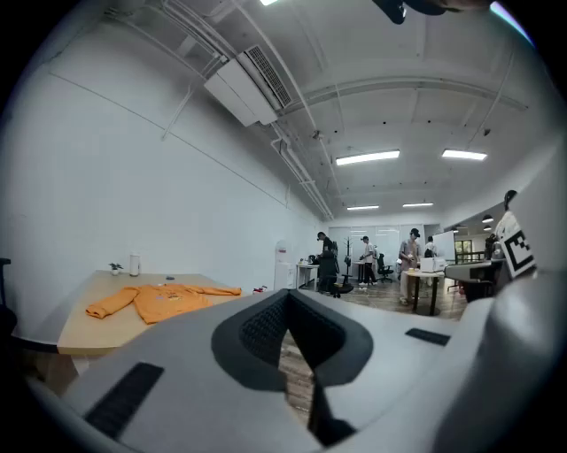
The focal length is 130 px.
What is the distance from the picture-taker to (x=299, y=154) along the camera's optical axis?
2838 mm

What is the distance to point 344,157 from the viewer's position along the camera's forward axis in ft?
7.388

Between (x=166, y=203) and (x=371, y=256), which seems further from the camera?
(x=371, y=256)

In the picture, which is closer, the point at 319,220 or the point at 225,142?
the point at 225,142

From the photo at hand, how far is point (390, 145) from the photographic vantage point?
2.528 meters

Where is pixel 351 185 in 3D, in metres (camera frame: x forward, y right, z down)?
(4.851, 2.570, -1.589)

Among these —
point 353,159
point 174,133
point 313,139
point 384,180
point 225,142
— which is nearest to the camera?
point 174,133

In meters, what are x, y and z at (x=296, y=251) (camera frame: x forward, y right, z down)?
(3.605, 0.286, 0.715)

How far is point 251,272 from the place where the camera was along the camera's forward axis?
202.4 cm

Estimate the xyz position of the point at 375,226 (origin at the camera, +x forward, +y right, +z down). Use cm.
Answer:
(502.3, 374.6, 1.8)

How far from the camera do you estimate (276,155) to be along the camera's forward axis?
2920mm

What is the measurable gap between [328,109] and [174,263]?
10.823 ft

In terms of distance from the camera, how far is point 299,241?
12.495 ft

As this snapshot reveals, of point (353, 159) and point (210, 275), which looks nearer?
point (210, 275)

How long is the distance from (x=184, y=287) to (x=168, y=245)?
0.571 metres

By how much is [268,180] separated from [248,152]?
691 millimetres

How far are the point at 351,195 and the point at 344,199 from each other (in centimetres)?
59.7

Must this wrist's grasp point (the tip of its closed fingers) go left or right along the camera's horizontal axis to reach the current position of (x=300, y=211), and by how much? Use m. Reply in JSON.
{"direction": "right", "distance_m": 0.447}

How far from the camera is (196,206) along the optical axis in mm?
1294

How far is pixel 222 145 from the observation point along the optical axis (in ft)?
5.216

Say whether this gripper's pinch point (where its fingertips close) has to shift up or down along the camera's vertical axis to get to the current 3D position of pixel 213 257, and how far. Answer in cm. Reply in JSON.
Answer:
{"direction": "down", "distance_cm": 32.3}

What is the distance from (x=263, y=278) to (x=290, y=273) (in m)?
0.556

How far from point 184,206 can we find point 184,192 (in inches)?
5.86

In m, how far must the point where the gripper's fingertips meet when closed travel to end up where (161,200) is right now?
1.470

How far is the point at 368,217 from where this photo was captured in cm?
519.4

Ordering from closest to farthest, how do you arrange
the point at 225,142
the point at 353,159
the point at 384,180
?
1. the point at 225,142
2. the point at 353,159
3. the point at 384,180

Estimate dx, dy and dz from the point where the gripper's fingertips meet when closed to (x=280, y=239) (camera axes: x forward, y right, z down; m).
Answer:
(2.786, -0.126, 0.246)
